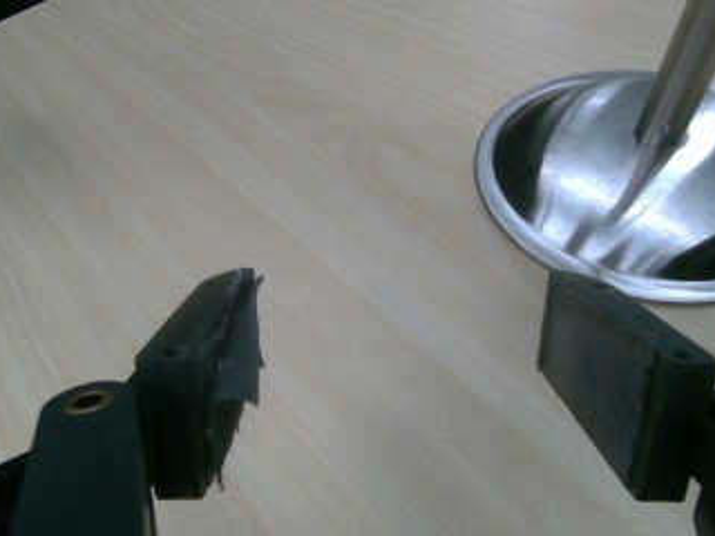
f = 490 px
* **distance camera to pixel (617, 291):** 0.089 m
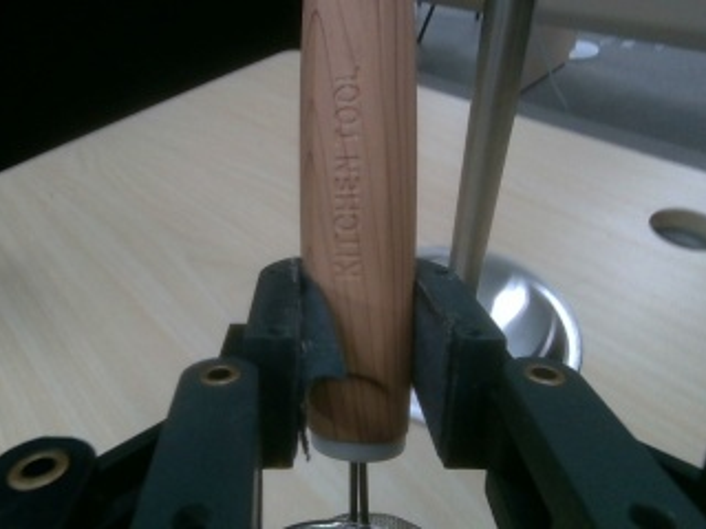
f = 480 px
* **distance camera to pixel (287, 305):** 0.080 m
